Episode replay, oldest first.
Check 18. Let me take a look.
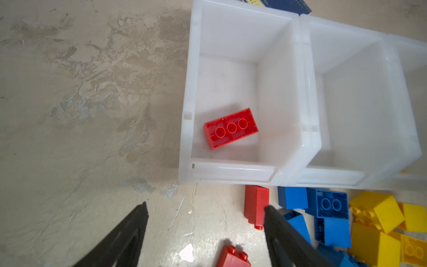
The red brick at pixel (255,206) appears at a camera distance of 17.2 cm.
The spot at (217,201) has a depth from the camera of 19.3 cm.
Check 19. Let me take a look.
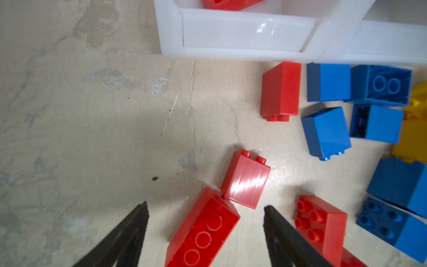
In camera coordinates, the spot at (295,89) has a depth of 11.8 cm.
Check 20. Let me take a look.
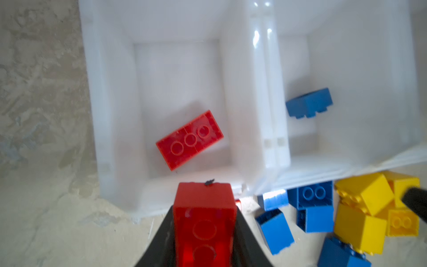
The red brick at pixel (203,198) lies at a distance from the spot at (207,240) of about 1.8 cm.
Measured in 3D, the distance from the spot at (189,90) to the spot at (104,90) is 9.4 cm.
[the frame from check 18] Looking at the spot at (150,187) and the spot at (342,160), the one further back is the spot at (342,160).
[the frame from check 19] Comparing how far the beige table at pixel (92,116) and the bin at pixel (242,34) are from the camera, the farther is the beige table.
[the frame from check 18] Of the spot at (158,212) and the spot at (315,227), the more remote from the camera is the spot at (315,227).
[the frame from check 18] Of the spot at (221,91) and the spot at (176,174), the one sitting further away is the spot at (221,91).
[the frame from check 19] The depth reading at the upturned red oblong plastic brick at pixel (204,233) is 12.1 cm.
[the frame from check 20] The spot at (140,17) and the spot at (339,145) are 24.1 cm apart.
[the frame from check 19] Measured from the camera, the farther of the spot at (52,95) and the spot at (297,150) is the spot at (297,150).
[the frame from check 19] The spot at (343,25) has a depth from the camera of 10.1 cm.
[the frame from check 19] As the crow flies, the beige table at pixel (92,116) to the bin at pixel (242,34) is 13.3 cm.
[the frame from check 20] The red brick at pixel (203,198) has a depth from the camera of 7.5 cm.
